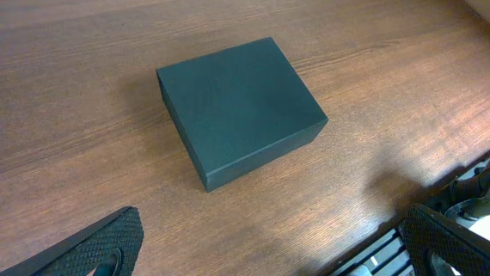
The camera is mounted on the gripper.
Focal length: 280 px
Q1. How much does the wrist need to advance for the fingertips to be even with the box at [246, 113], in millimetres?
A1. 297mm

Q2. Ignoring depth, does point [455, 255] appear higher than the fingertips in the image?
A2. no

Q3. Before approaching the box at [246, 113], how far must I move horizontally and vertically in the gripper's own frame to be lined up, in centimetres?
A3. left: 4cm and down: 9cm

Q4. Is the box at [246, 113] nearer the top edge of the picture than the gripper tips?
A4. yes

